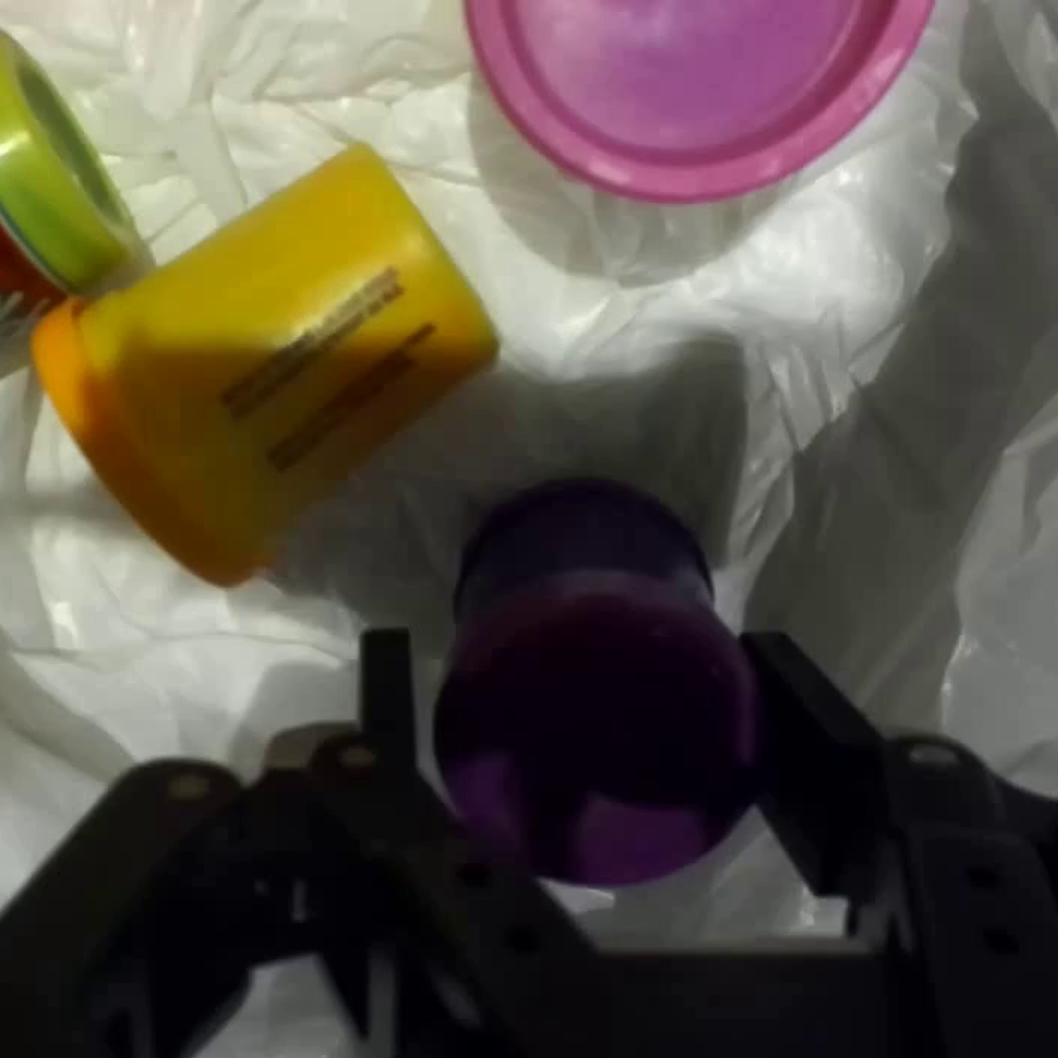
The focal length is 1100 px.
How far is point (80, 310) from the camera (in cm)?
16.1
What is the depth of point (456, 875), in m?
0.096
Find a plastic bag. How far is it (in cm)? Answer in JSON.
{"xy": [947, 369], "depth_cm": 17.9}
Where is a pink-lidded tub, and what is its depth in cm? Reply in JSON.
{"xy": [681, 95], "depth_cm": 12.5}
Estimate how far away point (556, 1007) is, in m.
0.078
